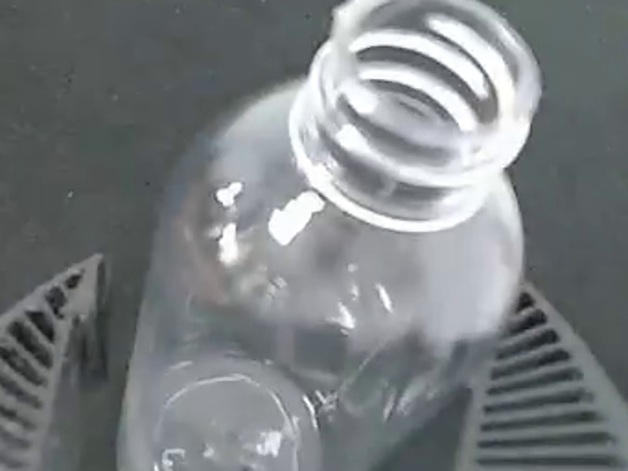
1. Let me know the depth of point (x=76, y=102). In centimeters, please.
19 cm
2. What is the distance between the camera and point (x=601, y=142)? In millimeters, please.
235 mm
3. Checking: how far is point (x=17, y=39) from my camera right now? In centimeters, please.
19 cm
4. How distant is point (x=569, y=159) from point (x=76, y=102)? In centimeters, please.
13 cm
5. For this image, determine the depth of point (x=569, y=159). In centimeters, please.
23 cm
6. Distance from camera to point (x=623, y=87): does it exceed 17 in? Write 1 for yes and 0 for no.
0
